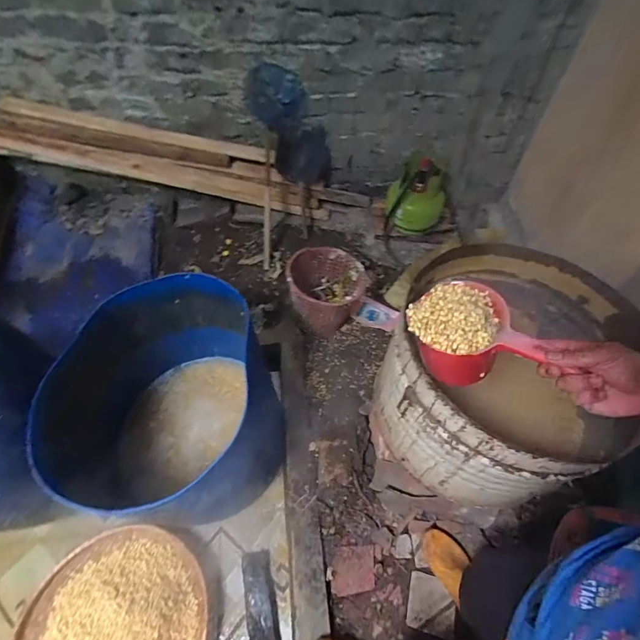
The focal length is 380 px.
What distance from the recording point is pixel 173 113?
1.566m

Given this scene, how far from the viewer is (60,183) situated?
181.1cm

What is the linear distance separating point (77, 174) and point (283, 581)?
185.4cm

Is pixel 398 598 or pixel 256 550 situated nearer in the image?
pixel 398 598

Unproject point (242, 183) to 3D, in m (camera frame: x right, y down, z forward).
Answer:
(-0.358, -0.627, 1.754)

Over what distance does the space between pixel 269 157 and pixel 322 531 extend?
146.6 cm

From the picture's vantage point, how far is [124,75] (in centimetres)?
142.2

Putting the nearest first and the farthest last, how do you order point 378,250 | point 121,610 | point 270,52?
point 121,610
point 270,52
point 378,250

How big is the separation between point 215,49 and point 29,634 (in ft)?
6.422

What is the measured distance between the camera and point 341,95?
150.2 cm

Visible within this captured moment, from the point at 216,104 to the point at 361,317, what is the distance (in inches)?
41.47

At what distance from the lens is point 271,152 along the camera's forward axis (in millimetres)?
1698

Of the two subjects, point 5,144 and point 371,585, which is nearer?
point 371,585

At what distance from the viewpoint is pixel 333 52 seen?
1.333 meters

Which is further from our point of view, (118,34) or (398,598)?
(118,34)

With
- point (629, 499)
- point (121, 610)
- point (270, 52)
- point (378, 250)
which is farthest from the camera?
point (378, 250)

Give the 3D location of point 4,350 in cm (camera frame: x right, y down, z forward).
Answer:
(-75.1, 7.3, 89.9)

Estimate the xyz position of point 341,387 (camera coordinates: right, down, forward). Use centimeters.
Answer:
(8.2, 25.3, 141.5)

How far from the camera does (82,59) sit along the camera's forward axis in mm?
1385

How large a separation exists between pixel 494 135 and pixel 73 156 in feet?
5.925

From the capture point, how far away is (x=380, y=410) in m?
1.098

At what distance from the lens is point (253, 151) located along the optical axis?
1635 mm

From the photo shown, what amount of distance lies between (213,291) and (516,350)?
3.131ft
